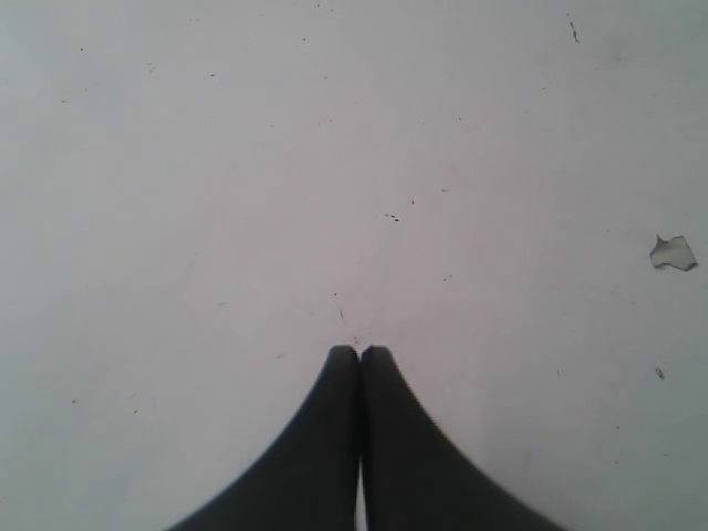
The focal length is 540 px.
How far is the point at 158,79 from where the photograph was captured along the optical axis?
0.419 m

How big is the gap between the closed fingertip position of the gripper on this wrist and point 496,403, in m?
0.131

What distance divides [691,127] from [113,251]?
13.69 inches

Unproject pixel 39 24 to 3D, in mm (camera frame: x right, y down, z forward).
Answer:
(-283, -195, 498)

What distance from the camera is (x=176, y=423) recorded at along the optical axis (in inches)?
9.40

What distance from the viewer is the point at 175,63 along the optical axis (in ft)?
1.420

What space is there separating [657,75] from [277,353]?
0.312 meters

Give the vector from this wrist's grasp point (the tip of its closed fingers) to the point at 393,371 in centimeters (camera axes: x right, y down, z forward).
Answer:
(0.6, -0.7, -1.7)

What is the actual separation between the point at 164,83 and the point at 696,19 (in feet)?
1.318

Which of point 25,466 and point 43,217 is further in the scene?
point 43,217

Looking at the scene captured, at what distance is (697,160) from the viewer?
31.4cm

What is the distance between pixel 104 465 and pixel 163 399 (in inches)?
1.31

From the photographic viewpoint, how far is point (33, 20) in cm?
50.4

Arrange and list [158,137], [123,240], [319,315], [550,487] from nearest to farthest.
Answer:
[550,487] → [319,315] → [123,240] → [158,137]

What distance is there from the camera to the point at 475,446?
0.724 feet

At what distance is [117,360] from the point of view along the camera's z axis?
0.261 meters

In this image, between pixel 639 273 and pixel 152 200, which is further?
pixel 152 200

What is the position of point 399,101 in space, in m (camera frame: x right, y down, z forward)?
(0.033, -0.096, 0.375)

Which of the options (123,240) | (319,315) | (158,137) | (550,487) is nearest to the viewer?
(550,487)

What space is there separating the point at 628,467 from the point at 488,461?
53 mm

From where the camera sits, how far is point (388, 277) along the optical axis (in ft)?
0.912

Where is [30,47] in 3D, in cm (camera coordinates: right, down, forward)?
(-27.6, -16.6, 47.2)

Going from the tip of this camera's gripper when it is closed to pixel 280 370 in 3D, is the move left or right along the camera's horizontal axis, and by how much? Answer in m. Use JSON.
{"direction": "left", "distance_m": 0.035}

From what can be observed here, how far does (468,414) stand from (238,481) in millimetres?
177

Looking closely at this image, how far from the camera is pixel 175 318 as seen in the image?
27.4 centimetres

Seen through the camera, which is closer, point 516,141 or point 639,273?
point 639,273

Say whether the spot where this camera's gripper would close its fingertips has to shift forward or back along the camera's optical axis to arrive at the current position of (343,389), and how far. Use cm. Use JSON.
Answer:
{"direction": "back", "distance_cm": 2.5}
